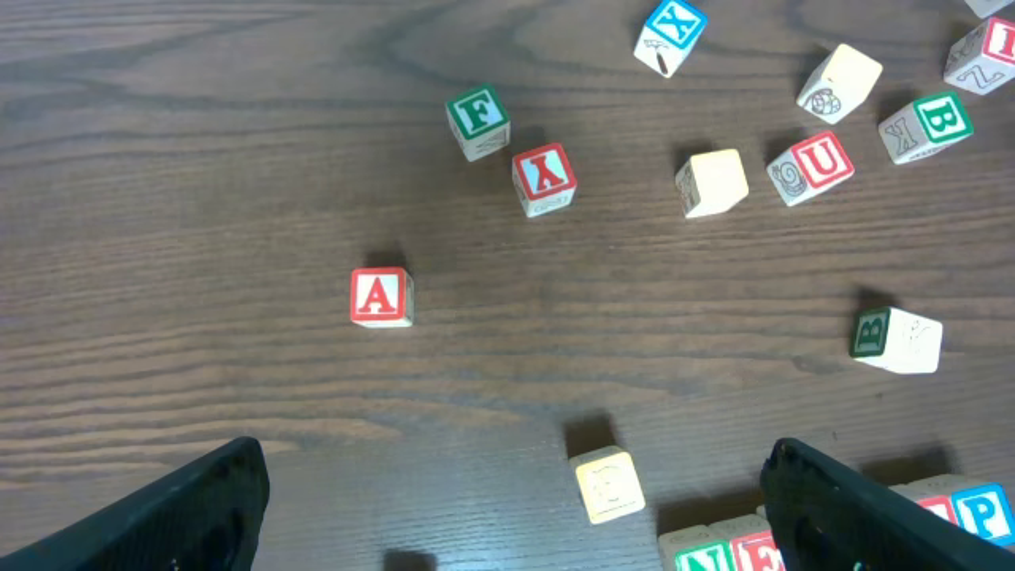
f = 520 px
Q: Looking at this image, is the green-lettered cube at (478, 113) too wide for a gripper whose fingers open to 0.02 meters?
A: Yes
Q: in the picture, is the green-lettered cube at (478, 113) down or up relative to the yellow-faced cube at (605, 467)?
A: Up
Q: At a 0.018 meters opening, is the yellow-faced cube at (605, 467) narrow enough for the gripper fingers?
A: No
